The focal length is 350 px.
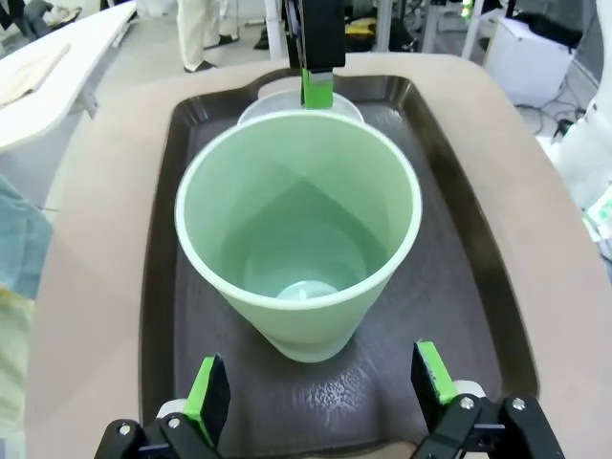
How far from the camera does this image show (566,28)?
50.56 inches

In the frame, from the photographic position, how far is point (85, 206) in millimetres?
333

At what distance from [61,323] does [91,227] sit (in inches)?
4.22

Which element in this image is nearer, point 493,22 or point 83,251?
point 83,251

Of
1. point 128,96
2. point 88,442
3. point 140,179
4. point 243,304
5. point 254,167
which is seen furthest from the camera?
point 128,96

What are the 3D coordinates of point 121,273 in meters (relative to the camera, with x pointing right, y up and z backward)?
(-0.168, -0.035, -0.287)

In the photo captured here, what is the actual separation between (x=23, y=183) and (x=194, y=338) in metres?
2.076

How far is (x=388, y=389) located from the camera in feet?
0.747

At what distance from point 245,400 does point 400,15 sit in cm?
223.0

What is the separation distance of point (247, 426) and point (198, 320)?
3.59 inches

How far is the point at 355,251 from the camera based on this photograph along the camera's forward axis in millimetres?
204

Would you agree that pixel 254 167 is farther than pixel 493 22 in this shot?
No

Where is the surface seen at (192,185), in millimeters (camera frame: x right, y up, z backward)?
(-43, 19, -128)

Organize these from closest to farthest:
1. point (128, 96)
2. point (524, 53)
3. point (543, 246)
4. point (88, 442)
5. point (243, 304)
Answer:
point (243, 304), point (88, 442), point (543, 246), point (128, 96), point (524, 53)

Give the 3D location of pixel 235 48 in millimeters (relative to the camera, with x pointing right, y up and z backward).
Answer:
(-479, 1296, -2131)

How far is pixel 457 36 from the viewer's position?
2274 millimetres

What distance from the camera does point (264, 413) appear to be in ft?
0.730

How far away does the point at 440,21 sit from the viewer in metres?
2.264

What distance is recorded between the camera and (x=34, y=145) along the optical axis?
172.3 cm

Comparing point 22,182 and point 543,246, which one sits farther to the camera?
point 22,182

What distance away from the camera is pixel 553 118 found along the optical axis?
1759 millimetres

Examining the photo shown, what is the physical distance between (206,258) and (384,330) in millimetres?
167

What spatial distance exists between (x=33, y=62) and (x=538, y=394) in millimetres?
1106
